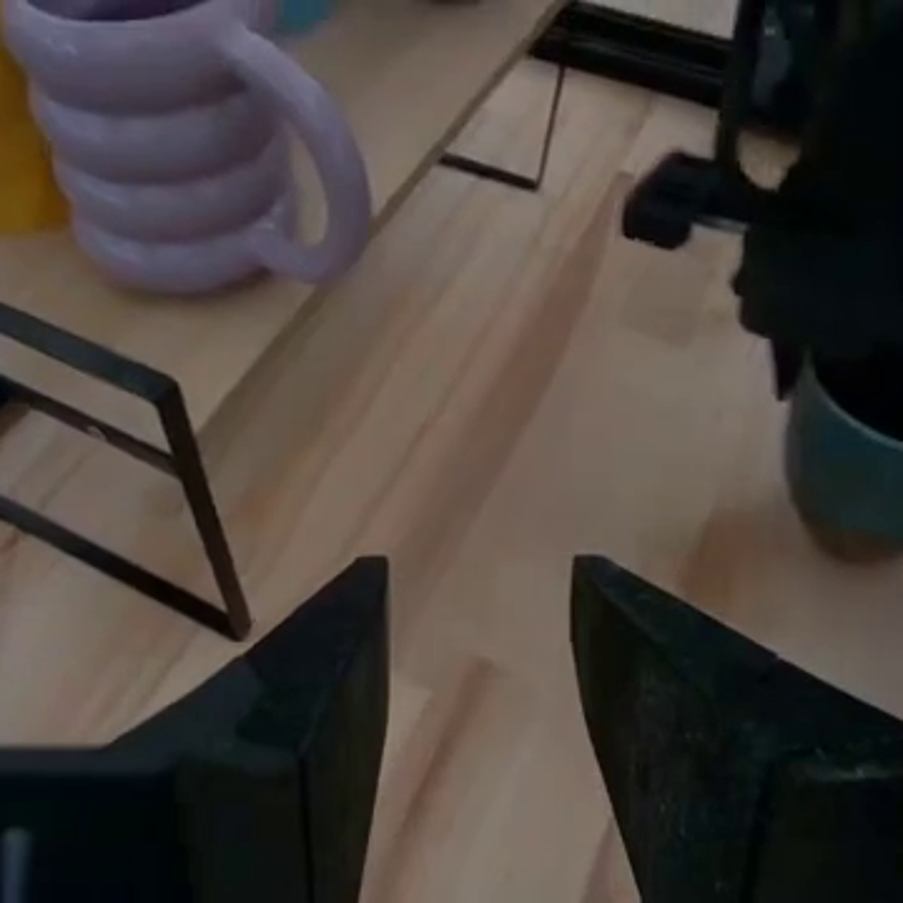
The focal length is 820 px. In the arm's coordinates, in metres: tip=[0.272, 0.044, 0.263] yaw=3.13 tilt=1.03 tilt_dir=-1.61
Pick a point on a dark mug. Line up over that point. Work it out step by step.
Dark mug: pixel (891, 492)
Spot straight below the gripper: below the picture
Offset right in the picture ≈ 0.196 m
Offset up in the picture ≈ 0.149 m
Picture right, in the arm's axes = (cos(yaw), sin(yaw)) = (cos(3.13), sin(3.13)) = (-1.000, 0.012)
Picture up, in the arm's axes = (-sin(yaw), cos(yaw)) = (-0.012, -1.000)
Move = offset right × picture right + offset up × picture up = 0.196 × (-1.000, 0.012) + 0.149 × (-0.012, -1.000) = (-0.198, -0.147) m
Goal = tip + move = (0.272, 0.044) + (-0.198, -0.147) = (0.074, -0.103) m
Distance to move = √((-0.198)² + (-0.147)²) = 0.247 m
Lined up before moving (within 0.02 m)? 0.247 ≥ 0.02, so no
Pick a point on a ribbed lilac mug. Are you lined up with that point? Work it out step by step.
Ribbed lilac mug: pixel (166, 89)
Spot straight below the gripper: below the picture
Offset right in the picture ≈ -0.085 m
Offset up in the picture ≈ 0.185 m
Picture right, in the arm's axes = (cos(yaw), sin(yaw)) = (cos(3.13), sin(3.13)) = (-1.000, 0.012)
Picture up, in the arm's axes = (-sin(yaw), cos(yaw)) = (-0.012, -1.000)
Move = offset right × picture right + offset up × picture up = -0.085 × (-1.000, 0.012) + 0.185 × (-0.012, -1.000) = (0.083, -0.186) m
Goal = tip + move = (0.272, 0.044) + (0.083, -0.186) = (0.355, -0.142) m
Distance to move = √(0.083² + (-0.186)²) = 0.204 m
Lined up (within 0.02 m)? 0.204 ≥ 0.02, so no
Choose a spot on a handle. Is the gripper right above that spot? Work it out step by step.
Handle: pixel (272, 73)
Spot straight below the gripper: below the picture
Offset right in the picture ≈ -0.053 m
Offset up in the picture ≈ 0.183 m
Picture right, in the arm's axes = (cos(yaw), sin(yaw)) = (cos(3.13), sin(3.13)) = (-1.000, 0.012)
Picture up, in the arm's axes = (-sin(yaw), cos(yaw)) = (-0.012, -1.000)
Move = offset right × picture right + offset up × picture up = -0.053 × (-1.000, 0.012) + 0.183 × (-0.012, -1.000) = (0.051, -0.184) m
Goal = tip + move = (0.272, 0.044) + (0.051, -0.184) = (0.323, -0.140) m
Distance to move = √(0.051² + (-0.184)²) = 0.191 m
Lined up (within 0.02 m)? 0.191 ≥ 0.02, so no
